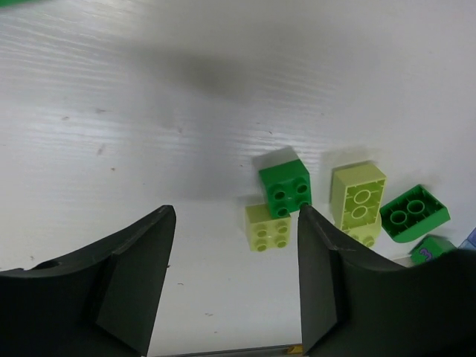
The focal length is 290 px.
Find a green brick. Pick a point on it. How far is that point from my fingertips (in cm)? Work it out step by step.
Where the fingertips would meet: at (226, 214), depth ~ 14.9 cm
Green brick: at (415, 212), depth ~ 24.6 cm
Forward = object depth - fingertip depth = 24.6 - 14.9 = 9.7 cm
Right of the fingertips ~ 15.6 cm
Down from the fingertips ~ 1.0 cm
Total distance = sqrt(forward**2 + right**2 + down**2) = sqrt(9.7**2 + 15.6**2 + 1.0**2) = 18.4 cm
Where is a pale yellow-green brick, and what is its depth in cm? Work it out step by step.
Position in the image: (358, 185)
Opposite edges: (332, 195), (382, 199)
Size in the image = sqrt((382 - 332)**2 + (199 - 195)**2) = 50 px
Real size ~ 3.6 cm
Distance = focal length * real size / size in the image = 290 * 3.6 / 50 = 20.9 cm
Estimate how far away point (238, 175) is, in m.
0.209
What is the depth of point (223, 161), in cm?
20.0
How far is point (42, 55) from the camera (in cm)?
14.3
